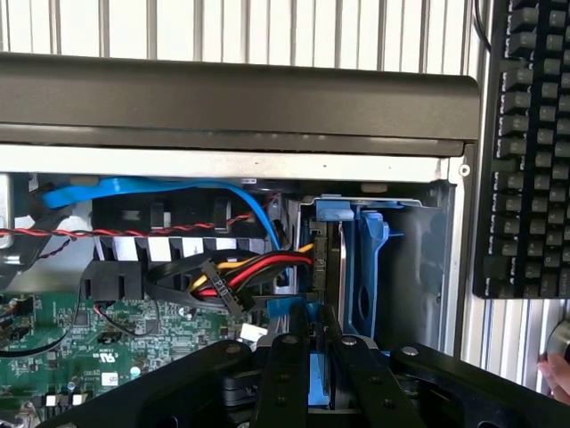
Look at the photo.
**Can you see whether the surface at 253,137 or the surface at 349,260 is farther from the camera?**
The surface at 349,260

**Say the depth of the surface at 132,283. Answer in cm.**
22.0 centimeters

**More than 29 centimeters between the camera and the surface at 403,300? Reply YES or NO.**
NO

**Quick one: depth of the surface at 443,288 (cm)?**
16.6 centimeters

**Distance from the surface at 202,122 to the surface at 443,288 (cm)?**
13.2 centimeters

